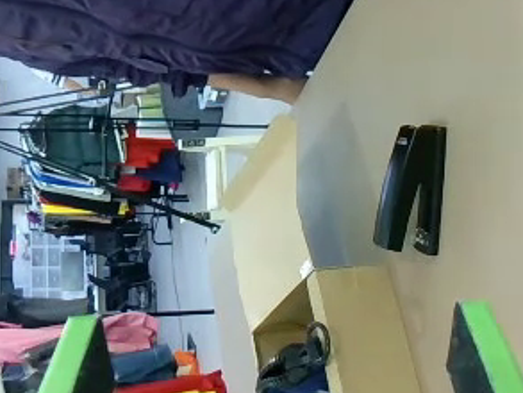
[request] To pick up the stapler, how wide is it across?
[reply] 0.056 metres
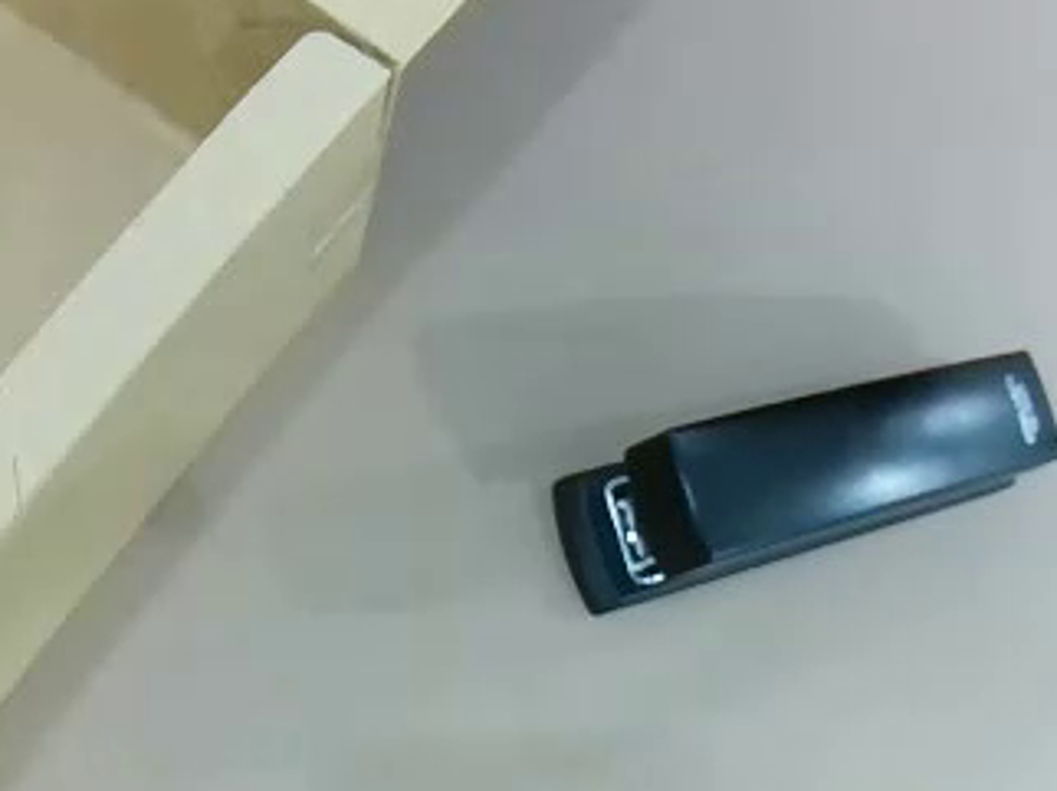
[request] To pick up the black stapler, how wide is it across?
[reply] 0.030 metres
